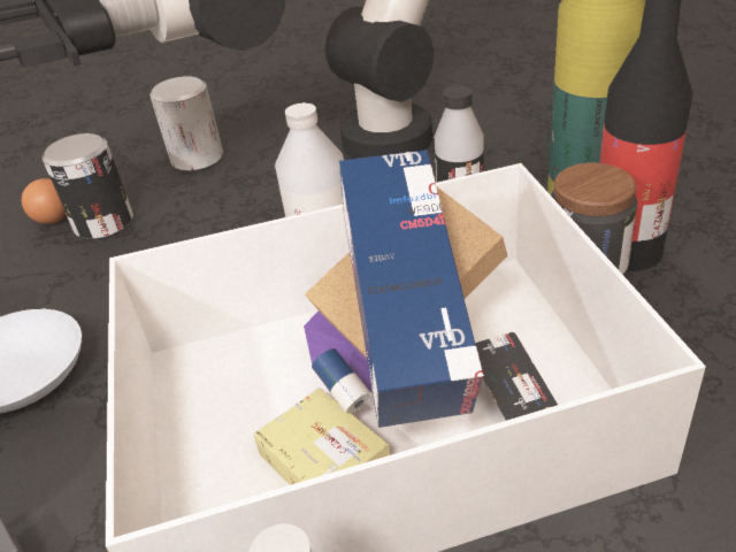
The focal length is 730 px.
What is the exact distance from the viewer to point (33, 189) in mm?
914

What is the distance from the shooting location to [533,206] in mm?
707

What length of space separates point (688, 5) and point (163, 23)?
1039mm

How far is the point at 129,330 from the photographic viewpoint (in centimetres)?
64.6

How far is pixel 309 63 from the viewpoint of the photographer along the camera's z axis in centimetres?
128.1

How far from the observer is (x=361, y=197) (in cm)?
55.1

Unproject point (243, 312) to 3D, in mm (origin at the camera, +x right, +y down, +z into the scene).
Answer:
(-125, 36, 734)

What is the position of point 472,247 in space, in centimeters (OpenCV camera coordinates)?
(8.6, -2.3, 60.0)

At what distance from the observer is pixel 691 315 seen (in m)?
0.699

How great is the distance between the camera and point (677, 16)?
2.032 ft

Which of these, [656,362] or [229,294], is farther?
[229,294]

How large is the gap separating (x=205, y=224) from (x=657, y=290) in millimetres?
533

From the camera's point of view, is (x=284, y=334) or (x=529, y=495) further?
(x=284, y=334)

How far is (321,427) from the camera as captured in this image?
59.8 cm

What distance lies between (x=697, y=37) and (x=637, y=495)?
37.02 inches

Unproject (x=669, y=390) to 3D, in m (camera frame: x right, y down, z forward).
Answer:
(0.208, 0.079, 0.495)

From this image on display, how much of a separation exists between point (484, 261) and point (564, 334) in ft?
0.478

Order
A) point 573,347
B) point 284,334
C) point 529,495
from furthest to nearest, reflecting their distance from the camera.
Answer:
point 284,334 > point 573,347 > point 529,495

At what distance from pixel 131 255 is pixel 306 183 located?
0.178 m

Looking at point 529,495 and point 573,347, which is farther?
point 573,347

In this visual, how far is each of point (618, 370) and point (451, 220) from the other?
0.627 feet

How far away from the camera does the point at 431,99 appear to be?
112.5cm

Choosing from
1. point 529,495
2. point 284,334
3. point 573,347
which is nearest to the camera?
point 529,495
